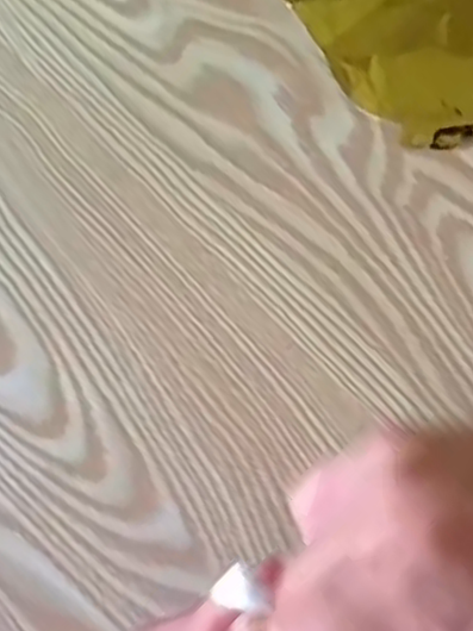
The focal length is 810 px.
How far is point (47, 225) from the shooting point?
0.410 m

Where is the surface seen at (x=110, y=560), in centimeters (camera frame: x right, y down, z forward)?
(-4.9, 9.8, 33.2)

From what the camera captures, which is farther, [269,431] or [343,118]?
[343,118]

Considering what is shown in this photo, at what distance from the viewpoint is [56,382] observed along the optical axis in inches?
14.69

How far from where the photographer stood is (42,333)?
1.265 ft

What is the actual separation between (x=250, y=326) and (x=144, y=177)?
0.325ft

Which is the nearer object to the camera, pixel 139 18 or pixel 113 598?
pixel 113 598

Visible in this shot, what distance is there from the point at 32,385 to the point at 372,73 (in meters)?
0.222

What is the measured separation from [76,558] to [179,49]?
26.5 cm

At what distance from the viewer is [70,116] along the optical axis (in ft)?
1.437

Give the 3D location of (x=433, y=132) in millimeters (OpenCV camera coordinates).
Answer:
(96, -88, 388)

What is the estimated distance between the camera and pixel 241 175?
403mm

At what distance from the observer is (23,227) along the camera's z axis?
0.413 metres

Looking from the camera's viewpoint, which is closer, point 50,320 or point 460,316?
point 460,316

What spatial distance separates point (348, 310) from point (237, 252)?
0.060 meters

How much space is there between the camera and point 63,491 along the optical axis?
13.74 inches

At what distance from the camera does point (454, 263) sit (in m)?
0.361

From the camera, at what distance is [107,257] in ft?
1.299

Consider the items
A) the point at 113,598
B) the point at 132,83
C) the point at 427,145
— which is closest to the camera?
the point at 113,598

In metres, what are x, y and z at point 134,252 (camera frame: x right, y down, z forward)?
(-0.046, -0.029, 0.395)

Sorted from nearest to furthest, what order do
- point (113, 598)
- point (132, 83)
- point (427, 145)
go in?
point (113, 598), point (427, 145), point (132, 83)

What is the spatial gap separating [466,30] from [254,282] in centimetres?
17.6

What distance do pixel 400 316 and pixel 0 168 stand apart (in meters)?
0.215
